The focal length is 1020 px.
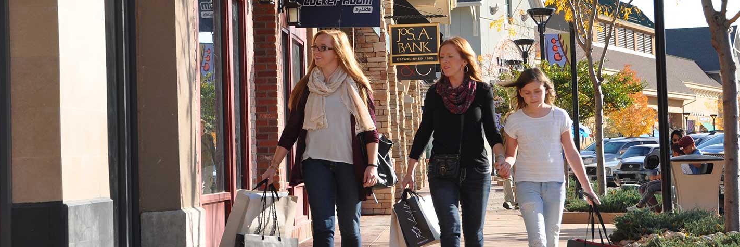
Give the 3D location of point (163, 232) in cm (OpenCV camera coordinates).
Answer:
(-143, 75, 704)

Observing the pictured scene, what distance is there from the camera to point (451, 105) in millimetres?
6169

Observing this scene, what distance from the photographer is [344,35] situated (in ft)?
21.0

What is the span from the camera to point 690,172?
12.3m

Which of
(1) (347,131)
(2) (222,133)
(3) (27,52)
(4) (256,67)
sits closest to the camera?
(3) (27,52)

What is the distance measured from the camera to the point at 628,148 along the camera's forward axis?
29439mm

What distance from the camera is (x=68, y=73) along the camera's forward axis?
200 inches

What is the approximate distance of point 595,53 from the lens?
80.0m

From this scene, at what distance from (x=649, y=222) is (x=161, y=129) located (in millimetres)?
5182

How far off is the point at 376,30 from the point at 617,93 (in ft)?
75.0

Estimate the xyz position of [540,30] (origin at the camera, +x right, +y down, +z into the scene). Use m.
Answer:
(3.65, -1.99, 21.92)

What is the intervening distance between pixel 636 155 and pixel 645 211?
19008 millimetres

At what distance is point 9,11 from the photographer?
16.4 ft

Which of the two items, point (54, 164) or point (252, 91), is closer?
point (54, 164)

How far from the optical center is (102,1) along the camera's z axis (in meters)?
5.66

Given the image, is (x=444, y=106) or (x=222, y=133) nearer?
(x=444, y=106)

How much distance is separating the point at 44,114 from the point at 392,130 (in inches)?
629

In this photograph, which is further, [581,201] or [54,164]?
[581,201]

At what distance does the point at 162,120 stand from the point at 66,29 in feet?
6.71

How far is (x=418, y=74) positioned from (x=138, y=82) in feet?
58.7

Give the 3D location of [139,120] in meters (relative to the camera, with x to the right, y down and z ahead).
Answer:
(-1.61, -0.02, 7.10)

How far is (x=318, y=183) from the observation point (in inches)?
239

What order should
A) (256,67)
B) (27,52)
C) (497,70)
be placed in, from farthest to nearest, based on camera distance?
(497,70) → (256,67) → (27,52)
